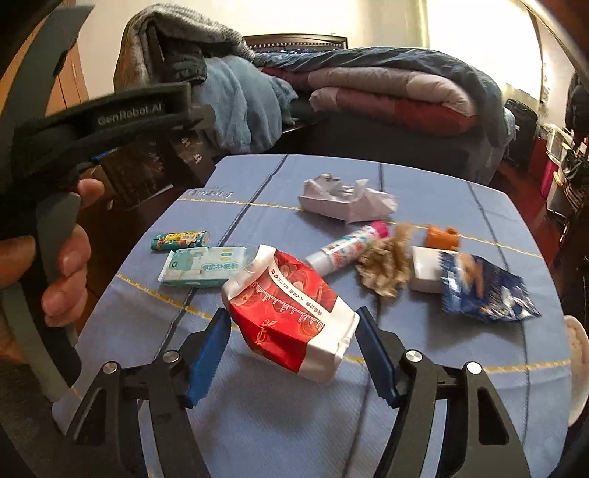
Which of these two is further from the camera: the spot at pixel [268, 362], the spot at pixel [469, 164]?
The spot at pixel [469, 164].

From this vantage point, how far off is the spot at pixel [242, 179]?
339 mm.

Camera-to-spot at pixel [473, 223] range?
220 mm.

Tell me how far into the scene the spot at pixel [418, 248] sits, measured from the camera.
177 mm.

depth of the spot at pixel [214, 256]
209 mm.

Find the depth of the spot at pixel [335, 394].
128 mm.

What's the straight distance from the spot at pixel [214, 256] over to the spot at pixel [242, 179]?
177 mm.

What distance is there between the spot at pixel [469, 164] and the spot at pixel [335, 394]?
576 mm.

